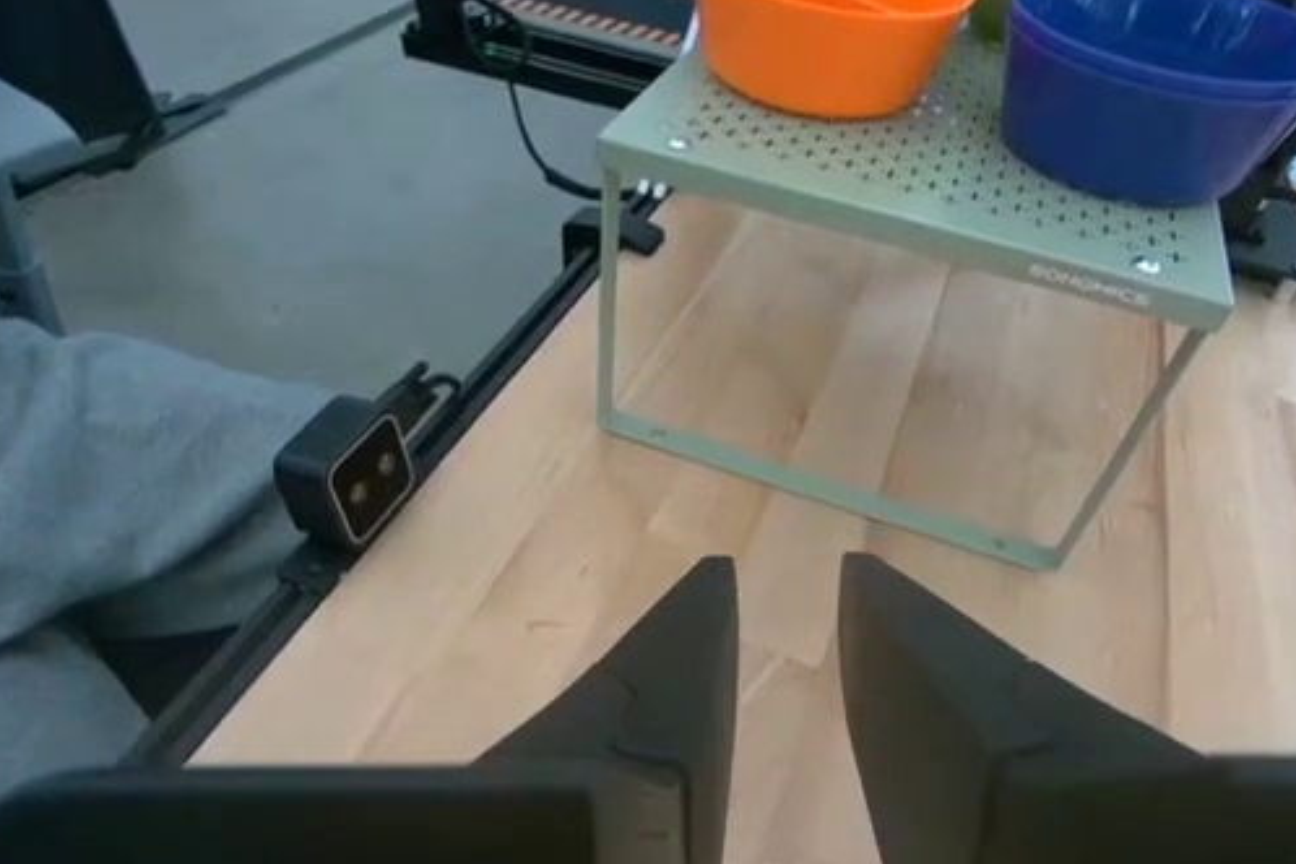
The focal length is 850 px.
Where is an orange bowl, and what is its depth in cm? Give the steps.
Location: (828, 58)
Opposite edges: (703, 45), (945, 45)
Apparent span = 945 - 703 = 242 px
Physical span ~ 9.5 cm
Depth = focal length * physical span / apparent span = 850 * 9.5 / 242 = 33.4 cm
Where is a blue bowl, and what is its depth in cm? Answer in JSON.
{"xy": [1180, 35], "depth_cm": 35.2}
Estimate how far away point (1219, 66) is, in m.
0.34
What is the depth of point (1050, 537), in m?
0.41
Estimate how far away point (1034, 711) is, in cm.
6.6
